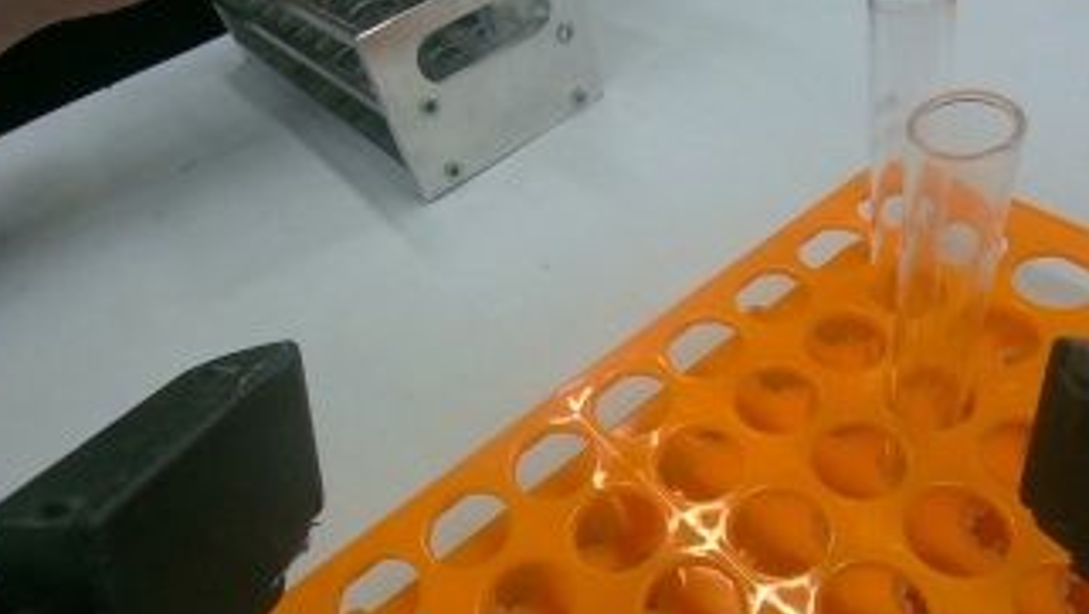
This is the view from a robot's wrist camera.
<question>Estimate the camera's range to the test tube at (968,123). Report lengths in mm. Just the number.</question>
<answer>104</answer>
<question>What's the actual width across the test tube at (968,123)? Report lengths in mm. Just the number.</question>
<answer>14</answer>
